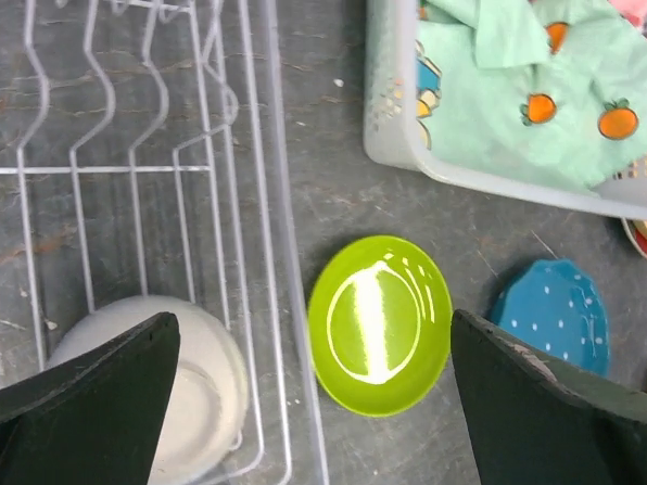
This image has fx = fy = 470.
Could you work out how far sideways the hand must move to line up with the small white squarish dish at (207, 406)? Answer in cm. Round it.

6 centimetres to the left

Please report the left/right offset of the blue dotted plate at (549, 309) from the gripper. Answer in cm. Round it.

26 centimetres to the right

Figure out whether the lime-green plate at (380, 306) lies left or right of the hand.

right

